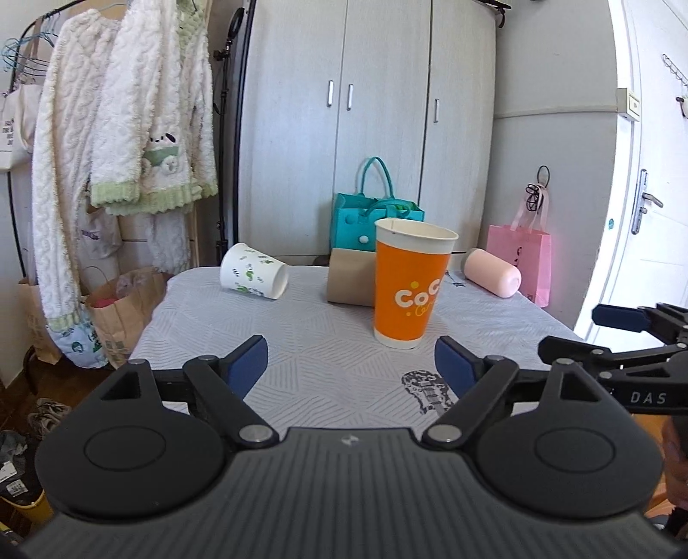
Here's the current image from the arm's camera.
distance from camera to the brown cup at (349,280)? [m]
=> It's roughly 0.419 meters from the lens.
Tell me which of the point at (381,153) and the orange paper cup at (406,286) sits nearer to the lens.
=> I'd say the orange paper cup at (406,286).
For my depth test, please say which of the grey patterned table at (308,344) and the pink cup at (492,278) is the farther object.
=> The pink cup lies farther out.
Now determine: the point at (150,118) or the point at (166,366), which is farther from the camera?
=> The point at (150,118) sits farther back.
